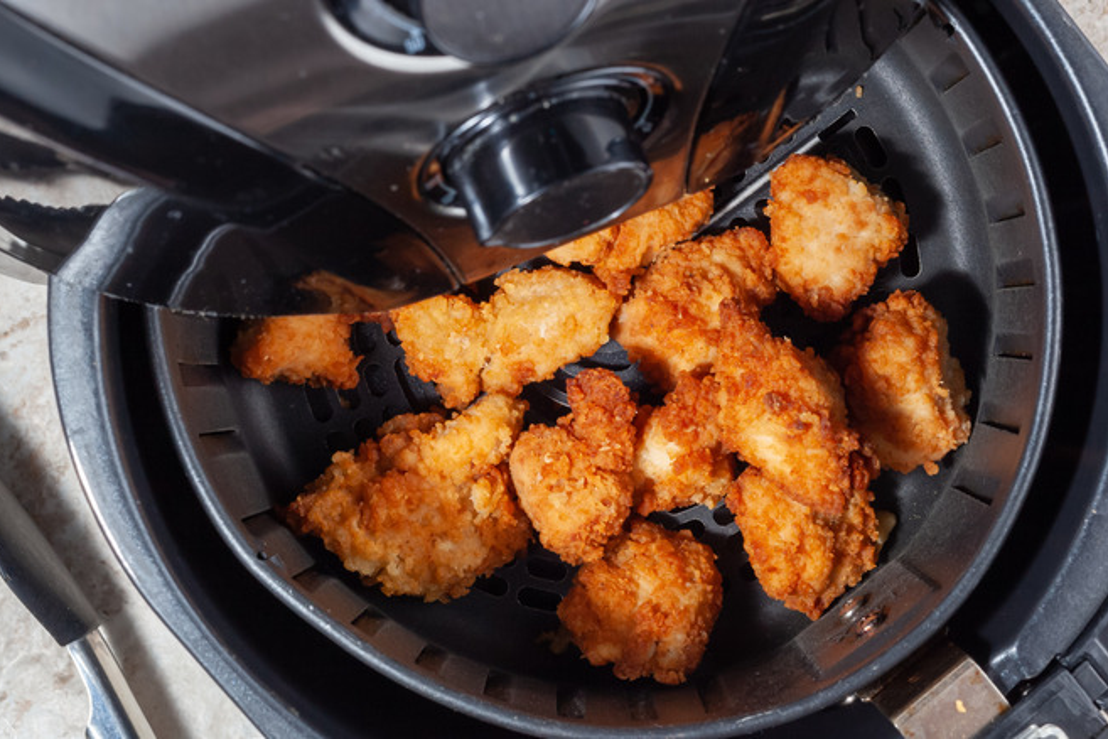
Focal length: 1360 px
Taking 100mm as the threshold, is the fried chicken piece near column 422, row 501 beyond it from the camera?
yes

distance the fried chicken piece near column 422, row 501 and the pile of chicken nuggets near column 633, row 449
~59mm

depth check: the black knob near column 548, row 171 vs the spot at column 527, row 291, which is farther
the spot at column 527, row 291

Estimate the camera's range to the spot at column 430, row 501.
~366mm

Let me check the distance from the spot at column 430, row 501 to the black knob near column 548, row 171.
~142mm

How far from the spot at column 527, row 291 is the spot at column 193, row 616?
~121mm

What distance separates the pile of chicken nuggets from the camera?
~369mm

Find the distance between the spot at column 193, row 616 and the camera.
~329mm

